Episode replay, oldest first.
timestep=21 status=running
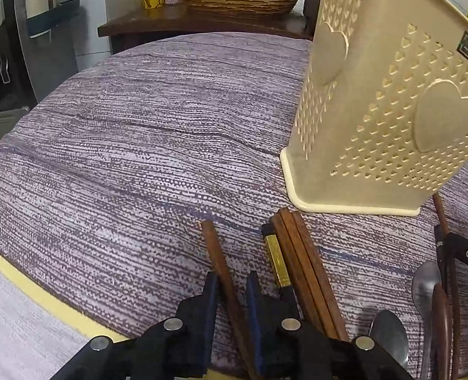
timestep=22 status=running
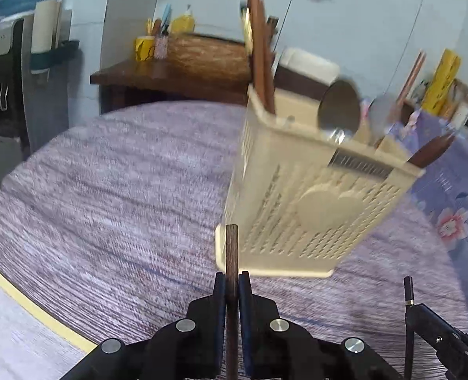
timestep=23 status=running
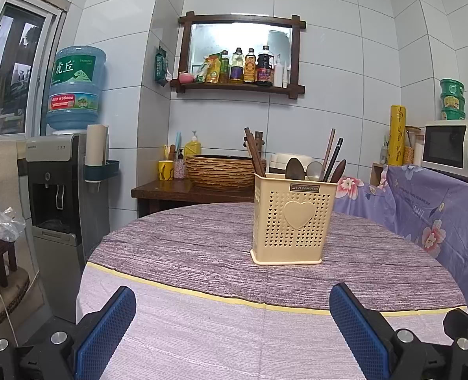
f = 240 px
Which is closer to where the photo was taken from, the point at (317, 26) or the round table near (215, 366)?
The round table near (215, 366)

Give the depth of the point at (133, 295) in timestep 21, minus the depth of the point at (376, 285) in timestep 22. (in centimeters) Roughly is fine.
-13cm

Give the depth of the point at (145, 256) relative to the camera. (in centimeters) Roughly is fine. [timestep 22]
21cm

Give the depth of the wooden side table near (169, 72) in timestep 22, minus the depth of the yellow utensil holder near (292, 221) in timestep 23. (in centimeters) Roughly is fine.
34cm

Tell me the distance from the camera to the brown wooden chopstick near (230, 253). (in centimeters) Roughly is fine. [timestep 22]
13cm

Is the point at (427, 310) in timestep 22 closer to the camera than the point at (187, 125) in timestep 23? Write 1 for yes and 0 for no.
1

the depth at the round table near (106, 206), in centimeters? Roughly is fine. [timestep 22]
24cm

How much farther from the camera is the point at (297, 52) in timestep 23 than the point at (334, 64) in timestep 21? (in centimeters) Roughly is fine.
115cm

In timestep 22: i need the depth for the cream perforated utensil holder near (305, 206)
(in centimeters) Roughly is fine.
17cm

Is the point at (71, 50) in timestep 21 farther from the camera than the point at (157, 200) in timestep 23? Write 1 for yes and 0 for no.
0

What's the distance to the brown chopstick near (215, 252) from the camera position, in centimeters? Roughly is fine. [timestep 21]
13cm

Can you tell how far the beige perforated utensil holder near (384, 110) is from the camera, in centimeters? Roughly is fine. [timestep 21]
9cm

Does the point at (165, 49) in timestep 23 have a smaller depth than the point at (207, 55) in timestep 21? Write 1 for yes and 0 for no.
0

